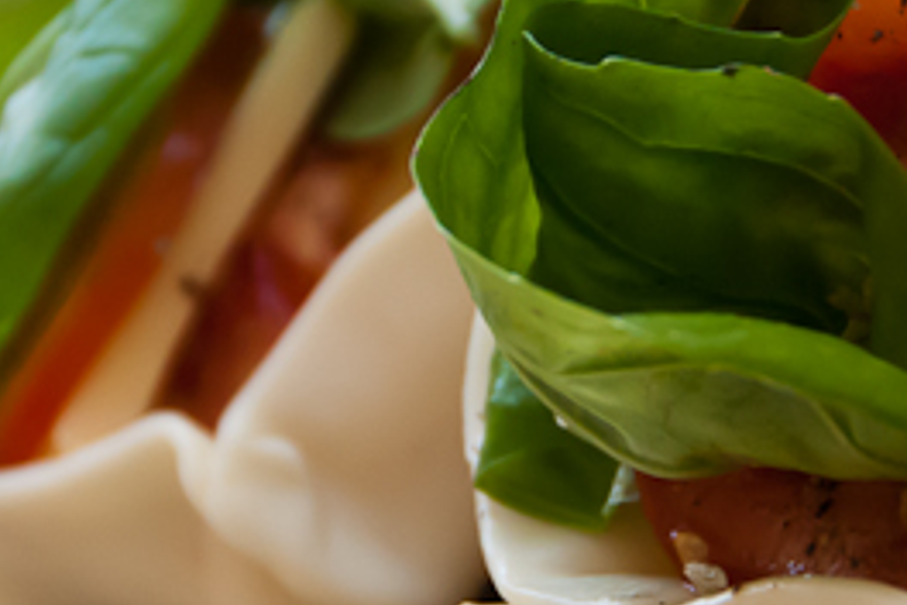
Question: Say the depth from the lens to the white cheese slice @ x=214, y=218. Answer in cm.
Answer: 25.6 centimetres

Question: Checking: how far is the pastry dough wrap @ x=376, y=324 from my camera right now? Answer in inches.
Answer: 9.6 inches

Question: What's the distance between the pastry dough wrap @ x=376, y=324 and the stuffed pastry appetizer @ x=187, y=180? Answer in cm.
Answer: 2.6 centimetres

